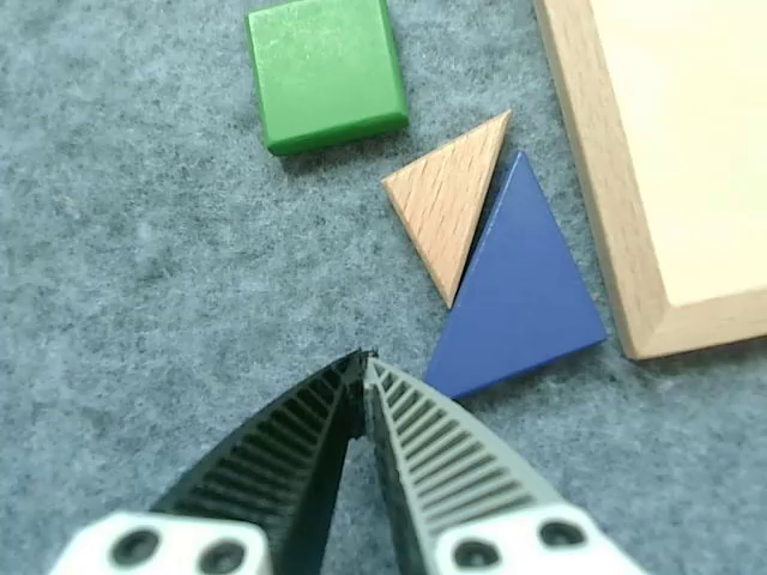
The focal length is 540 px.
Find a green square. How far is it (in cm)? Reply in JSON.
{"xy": [326, 66], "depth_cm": 12.9}
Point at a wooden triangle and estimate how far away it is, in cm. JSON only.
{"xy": [438, 192], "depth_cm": 12.4}
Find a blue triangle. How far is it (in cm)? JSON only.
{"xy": [523, 312], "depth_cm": 12.0}
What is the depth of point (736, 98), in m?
0.123
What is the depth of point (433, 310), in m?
0.132
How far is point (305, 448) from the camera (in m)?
0.096
